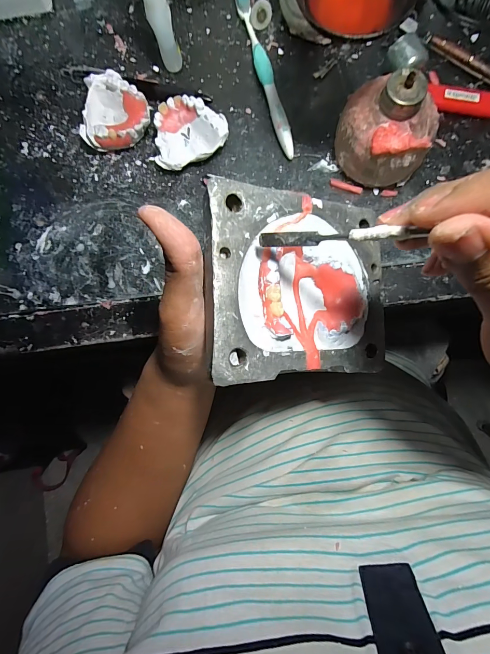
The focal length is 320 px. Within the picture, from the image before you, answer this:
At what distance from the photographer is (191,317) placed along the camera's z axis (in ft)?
0.622

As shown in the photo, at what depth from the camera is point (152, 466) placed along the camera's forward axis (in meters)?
0.283

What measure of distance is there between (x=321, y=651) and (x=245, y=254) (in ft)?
0.683

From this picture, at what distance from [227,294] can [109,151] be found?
219mm

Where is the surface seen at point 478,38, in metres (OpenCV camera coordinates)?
(0.221, -0.272, 0.291)

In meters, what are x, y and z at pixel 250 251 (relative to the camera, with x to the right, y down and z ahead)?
(0.004, -0.045, 0.190)

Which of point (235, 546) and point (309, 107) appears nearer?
point (235, 546)

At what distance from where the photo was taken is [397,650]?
0.150m

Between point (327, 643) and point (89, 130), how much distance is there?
15.57 inches

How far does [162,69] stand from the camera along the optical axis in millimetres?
309

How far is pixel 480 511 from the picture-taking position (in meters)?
0.213

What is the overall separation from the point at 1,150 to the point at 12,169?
2.2 centimetres

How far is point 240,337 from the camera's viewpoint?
0.180 meters

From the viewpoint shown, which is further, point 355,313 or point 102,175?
point 102,175

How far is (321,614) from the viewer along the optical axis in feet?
0.571

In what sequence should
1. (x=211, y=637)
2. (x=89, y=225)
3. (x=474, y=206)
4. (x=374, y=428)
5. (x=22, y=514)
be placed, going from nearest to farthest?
(x=474, y=206)
(x=211, y=637)
(x=374, y=428)
(x=89, y=225)
(x=22, y=514)

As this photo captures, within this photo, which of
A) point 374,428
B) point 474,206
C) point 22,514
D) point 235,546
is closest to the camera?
point 474,206

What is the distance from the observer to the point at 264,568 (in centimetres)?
20.0

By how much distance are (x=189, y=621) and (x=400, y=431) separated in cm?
20.2

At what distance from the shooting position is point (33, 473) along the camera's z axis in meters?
0.907

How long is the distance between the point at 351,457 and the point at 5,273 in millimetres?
337

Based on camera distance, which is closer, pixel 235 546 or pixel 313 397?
pixel 235 546

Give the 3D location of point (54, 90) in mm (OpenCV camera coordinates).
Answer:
(-181, -227, 312)
